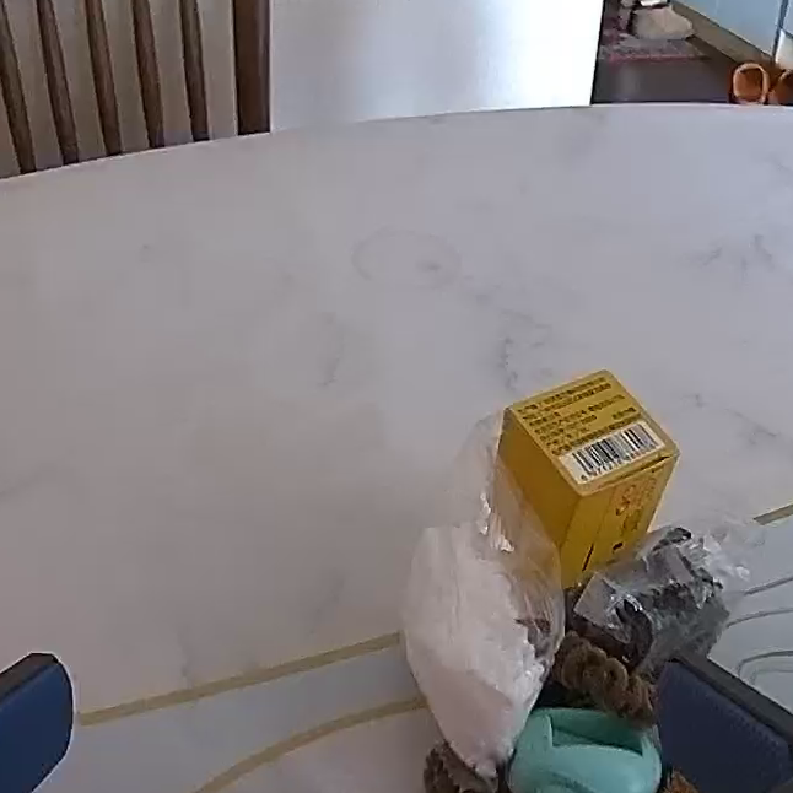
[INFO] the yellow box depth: 8 in
